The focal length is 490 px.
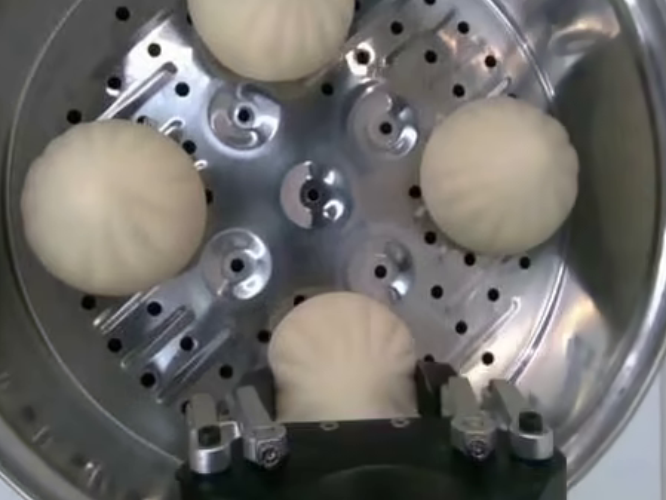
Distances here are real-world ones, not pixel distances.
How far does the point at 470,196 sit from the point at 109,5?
0.186 m

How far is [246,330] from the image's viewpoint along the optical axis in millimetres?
236

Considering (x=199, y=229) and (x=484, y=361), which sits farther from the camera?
(x=484, y=361)

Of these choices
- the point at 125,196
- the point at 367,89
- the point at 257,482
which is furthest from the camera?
the point at 367,89

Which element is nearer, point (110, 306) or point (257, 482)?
point (257, 482)

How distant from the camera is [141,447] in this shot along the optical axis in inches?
8.84

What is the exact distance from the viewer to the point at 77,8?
214 millimetres

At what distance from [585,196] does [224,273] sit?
7.02 inches

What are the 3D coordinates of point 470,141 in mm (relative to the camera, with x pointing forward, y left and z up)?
(224, -62, 49)

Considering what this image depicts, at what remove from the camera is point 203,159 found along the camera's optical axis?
23.2 cm

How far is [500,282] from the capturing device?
0.254m

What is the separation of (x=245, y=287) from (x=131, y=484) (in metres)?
0.102

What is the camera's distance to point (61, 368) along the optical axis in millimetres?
214

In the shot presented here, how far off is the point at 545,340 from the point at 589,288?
1.33 inches

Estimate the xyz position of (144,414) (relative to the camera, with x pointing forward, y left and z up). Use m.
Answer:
(0.226, 0.089, -0.078)

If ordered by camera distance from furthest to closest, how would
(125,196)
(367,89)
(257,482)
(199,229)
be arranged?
(367,89) → (199,229) → (125,196) → (257,482)

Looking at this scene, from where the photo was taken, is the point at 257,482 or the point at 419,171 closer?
the point at 257,482

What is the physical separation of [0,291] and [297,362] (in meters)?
0.130

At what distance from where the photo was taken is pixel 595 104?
0.230 metres

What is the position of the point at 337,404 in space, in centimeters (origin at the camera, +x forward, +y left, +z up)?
(21.0, -0.2, -6.7)

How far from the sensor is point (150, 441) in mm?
233

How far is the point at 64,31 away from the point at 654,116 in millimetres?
256

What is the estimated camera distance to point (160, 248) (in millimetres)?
199
